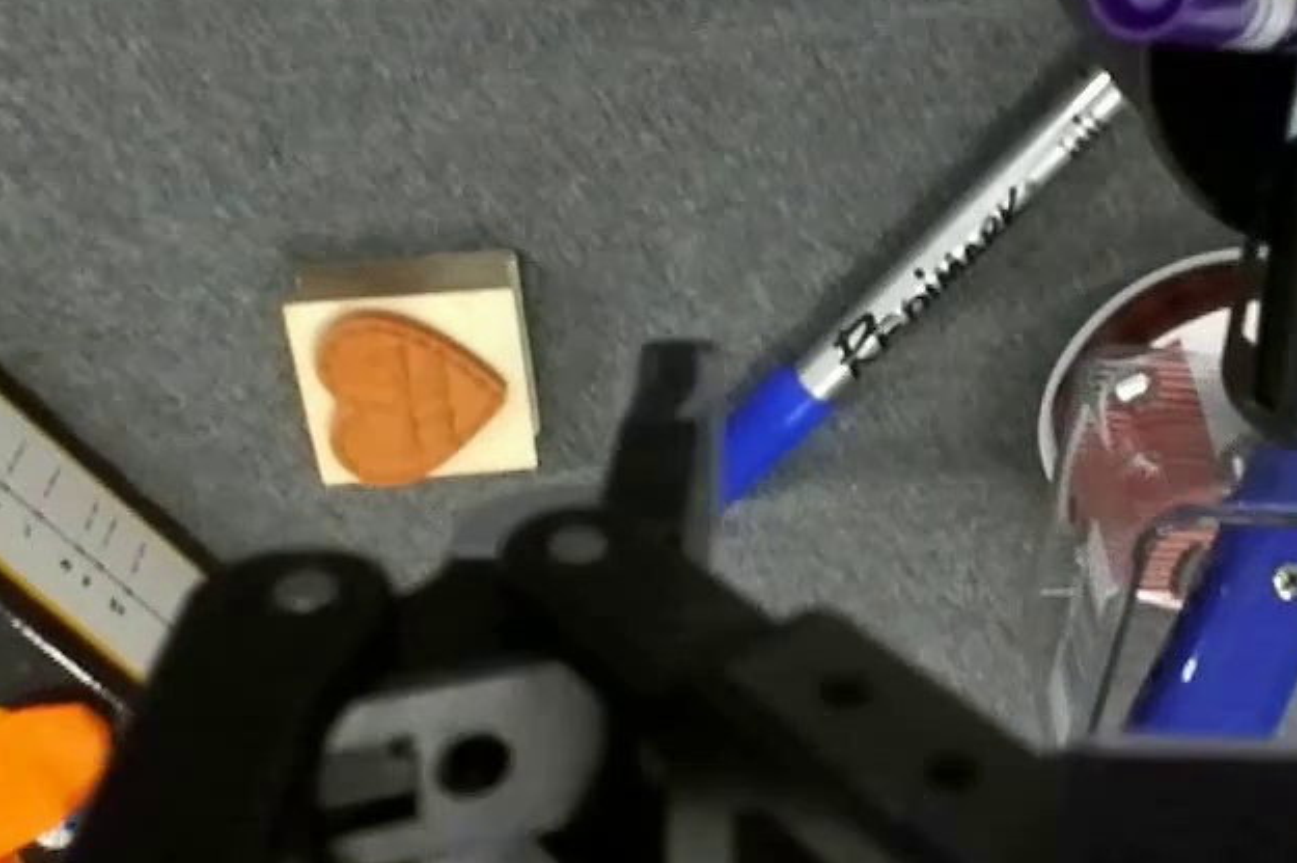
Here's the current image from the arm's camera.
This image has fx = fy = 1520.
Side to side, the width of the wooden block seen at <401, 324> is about 0.05 metres.
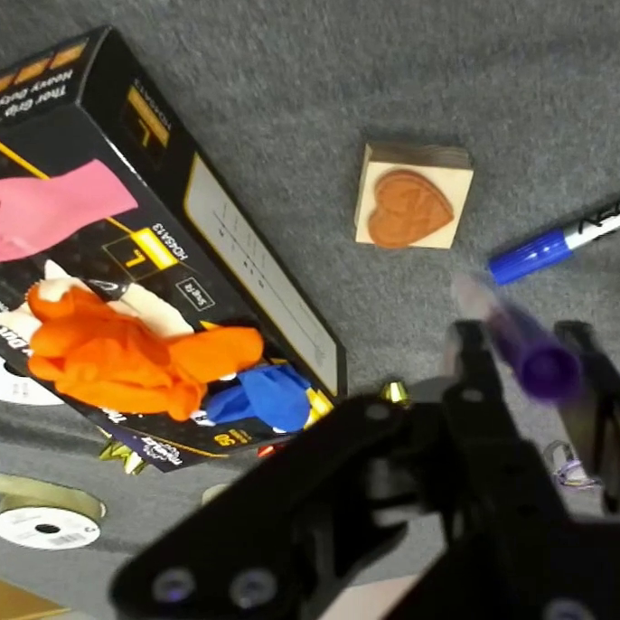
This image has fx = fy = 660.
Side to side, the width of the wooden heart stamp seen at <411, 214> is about 0.04 metres.
